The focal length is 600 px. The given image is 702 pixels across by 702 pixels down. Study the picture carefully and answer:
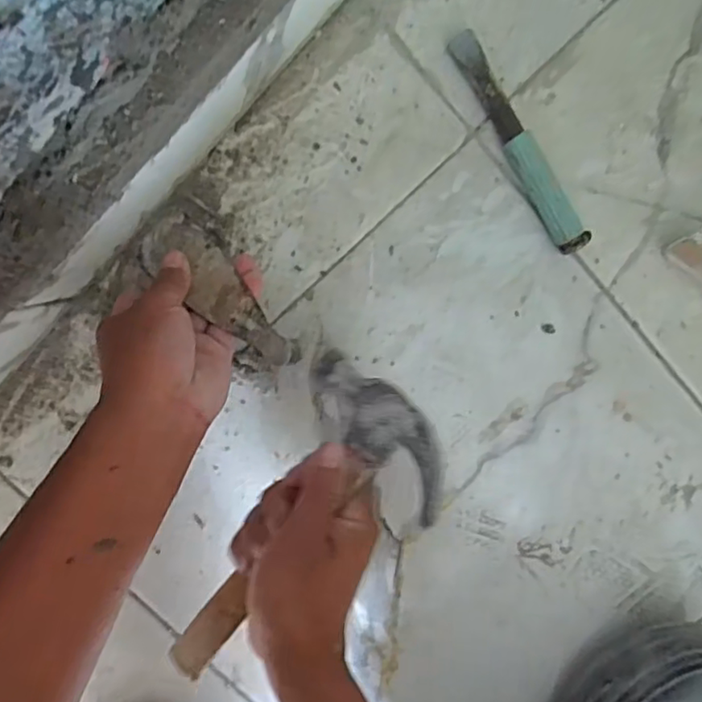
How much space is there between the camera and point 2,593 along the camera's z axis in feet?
0.92

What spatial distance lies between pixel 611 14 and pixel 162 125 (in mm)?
314

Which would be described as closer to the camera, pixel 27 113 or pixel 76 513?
pixel 27 113

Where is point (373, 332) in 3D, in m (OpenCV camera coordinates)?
(0.016, -0.013, 0.428)

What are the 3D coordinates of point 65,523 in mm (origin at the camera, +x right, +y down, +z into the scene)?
(-137, 83, 290)

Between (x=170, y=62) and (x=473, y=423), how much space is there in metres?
0.30

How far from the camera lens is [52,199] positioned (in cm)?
30.9

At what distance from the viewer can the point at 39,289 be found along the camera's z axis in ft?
1.06

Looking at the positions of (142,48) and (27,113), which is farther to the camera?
(142,48)

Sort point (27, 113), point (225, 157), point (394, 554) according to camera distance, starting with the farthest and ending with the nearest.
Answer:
point (394, 554), point (225, 157), point (27, 113)

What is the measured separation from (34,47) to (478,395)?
33.9cm

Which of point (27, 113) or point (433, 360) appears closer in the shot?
point (27, 113)

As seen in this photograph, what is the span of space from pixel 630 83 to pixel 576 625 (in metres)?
0.40

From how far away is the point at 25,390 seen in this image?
41.6cm

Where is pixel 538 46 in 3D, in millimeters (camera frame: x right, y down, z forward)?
(128, -207, 411)

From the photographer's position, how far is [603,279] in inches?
17.10

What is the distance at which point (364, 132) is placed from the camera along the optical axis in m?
0.41

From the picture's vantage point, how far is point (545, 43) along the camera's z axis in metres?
0.41

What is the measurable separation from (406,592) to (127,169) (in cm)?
35.0

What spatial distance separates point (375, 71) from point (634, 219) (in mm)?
210

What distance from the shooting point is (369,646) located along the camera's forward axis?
459 millimetres

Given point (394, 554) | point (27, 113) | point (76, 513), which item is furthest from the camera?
point (394, 554)

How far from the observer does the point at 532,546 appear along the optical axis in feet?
1.51
